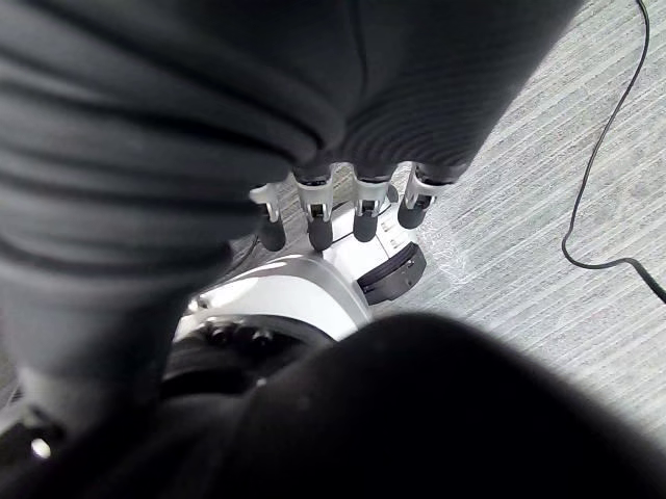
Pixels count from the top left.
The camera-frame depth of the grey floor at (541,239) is 627 mm.
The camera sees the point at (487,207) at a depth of 618 mm.
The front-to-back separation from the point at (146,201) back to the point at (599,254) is 583 mm.
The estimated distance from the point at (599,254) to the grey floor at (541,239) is 121 mm.
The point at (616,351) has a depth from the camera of 674 mm.
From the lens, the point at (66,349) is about 61 mm away.
